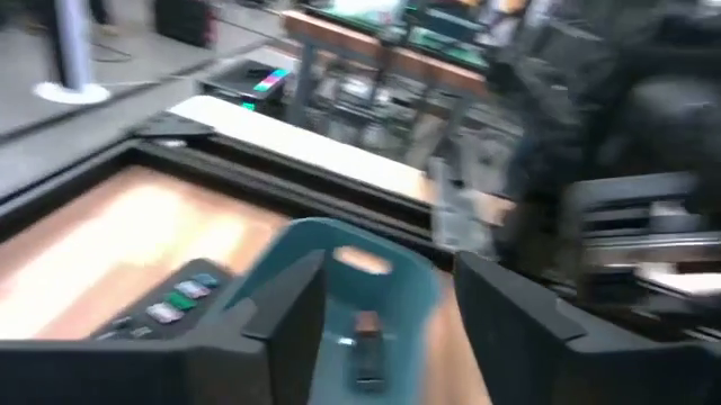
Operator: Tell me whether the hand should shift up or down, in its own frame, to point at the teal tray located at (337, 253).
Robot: Down.
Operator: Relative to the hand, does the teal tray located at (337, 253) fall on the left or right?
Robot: Left.
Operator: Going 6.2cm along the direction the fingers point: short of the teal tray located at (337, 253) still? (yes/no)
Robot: Yes.
